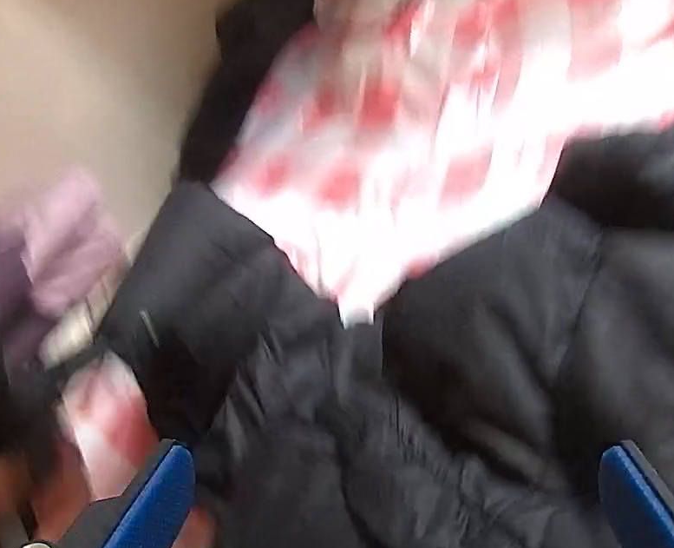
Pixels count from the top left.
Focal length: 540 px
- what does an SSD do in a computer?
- It stores files and programs on flash memory, even when the power is off.
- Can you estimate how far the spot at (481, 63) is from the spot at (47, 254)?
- My estimate is 511 millimetres.
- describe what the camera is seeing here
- A blurry close-up of a black puffy jacket and red-and-white checked fabric, with blue gripper fingertips at the bottom and pinkish-purple cloth off to the left.
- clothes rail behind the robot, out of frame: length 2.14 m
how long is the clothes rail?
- The clothes rail is 2.14 m long.
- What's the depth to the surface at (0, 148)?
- Maybe 772 millimetres.
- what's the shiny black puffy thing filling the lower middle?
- It looks like a black padded jacket.
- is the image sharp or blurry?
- Blurry, looks like motion blur
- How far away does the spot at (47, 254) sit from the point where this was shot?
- I'd say 520 millimetres.
